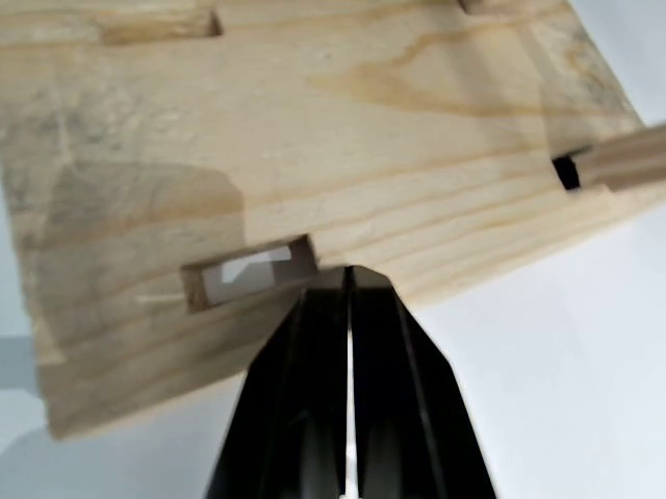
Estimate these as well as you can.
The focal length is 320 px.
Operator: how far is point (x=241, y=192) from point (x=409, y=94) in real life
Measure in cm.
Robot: Approximately 7.8 cm.
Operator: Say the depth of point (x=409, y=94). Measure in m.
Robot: I'd estimate 0.124 m.
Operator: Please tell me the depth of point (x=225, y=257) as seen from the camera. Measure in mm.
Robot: 95 mm.
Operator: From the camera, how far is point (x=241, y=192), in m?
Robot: Approximately 0.098 m.
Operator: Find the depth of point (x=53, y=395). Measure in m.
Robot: Close to 0.078 m.
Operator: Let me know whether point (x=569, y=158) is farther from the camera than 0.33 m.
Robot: no
